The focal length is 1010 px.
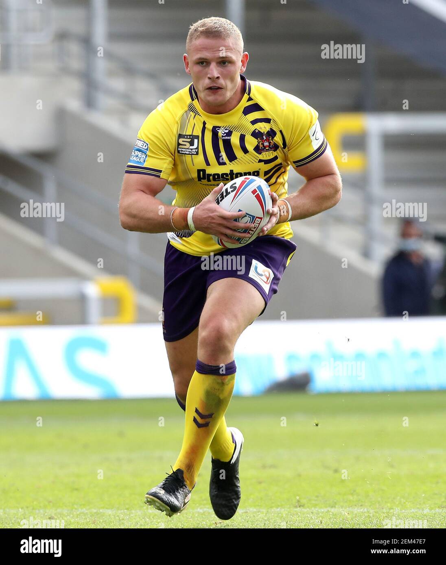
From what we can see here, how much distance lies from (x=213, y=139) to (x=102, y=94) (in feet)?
37.5

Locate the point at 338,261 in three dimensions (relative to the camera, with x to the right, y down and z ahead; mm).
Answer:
(1704, -309, 14906)

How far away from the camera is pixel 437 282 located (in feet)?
43.4

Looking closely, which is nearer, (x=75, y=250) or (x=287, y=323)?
(x=287, y=323)

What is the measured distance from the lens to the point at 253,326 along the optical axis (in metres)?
11.3

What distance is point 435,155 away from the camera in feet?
59.5

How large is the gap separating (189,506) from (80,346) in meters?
5.39

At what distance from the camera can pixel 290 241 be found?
558cm

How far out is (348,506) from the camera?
5.61 metres

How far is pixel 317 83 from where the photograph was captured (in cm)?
1792

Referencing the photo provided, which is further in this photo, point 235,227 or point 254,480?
point 254,480

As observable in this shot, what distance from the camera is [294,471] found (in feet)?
22.9

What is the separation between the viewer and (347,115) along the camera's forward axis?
17422 millimetres

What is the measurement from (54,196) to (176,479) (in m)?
10.3

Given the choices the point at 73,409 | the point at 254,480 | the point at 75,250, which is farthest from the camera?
the point at 75,250

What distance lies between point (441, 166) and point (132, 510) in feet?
44.6

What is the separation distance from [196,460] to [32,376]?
20.7 feet

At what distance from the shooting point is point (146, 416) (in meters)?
10.3

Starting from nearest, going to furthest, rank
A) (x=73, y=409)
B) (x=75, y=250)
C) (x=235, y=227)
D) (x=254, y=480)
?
(x=235, y=227) → (x=254, y=480) → (x=73, y=409) → (x=75, y=250)

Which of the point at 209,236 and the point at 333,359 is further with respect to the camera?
the point at 333,359

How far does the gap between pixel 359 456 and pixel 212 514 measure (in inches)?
88.9

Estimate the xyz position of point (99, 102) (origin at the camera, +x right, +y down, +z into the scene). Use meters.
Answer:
(-2.00, -2.91, 16.27)

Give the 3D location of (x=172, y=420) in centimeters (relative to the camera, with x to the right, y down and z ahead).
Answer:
(-50, 136, 997)
